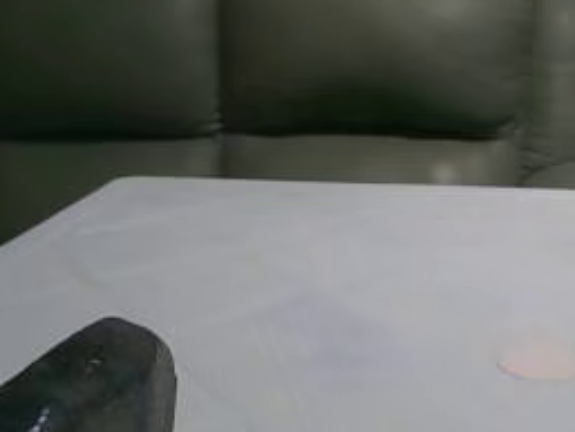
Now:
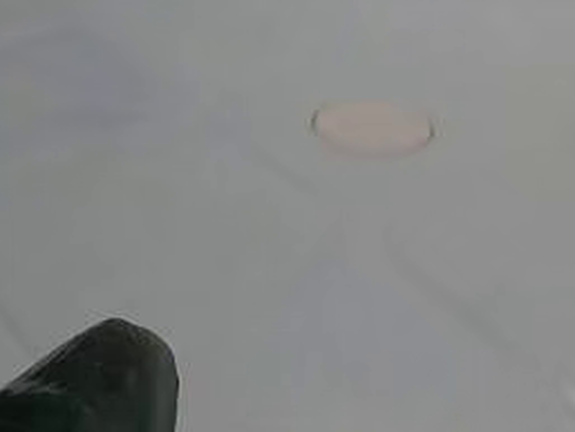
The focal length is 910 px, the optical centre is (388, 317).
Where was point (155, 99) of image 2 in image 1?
[375, 344]
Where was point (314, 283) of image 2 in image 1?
out of view
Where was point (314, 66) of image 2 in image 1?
[487, 318]
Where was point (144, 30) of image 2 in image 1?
[355, 295]
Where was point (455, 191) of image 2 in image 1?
out of view
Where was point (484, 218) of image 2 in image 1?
out of view
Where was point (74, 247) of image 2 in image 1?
out of view
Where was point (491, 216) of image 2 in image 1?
out of view
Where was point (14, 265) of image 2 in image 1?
out of view
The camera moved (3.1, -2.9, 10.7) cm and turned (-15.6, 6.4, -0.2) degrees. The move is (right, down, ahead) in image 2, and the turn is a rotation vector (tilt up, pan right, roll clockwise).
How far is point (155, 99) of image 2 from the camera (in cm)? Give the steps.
Same point in image 1: (375, 344)
Lens distortion: small
Without the rotation = (375, 344) rotated by (15.6, -6.4, 0.2) degrees = (271, 90)
Disparity in x = 271 − 155 = 116 px
Pixels from centre = 271 − 388 = -117 px
Depth = (focal length × move right − pixels from centre × move ahead) ÷ disparity = (910 × 3.1 − (-117) × 10.7) ÷ 116 = (2821 − (-1251.9)) ÷ 116 = 4072.9 ÷ 116 = 35.1 cm
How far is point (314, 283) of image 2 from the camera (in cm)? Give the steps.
Same point in image 1: out of view, so can't triangulate
Estimated depth ≈ 26.3 cm
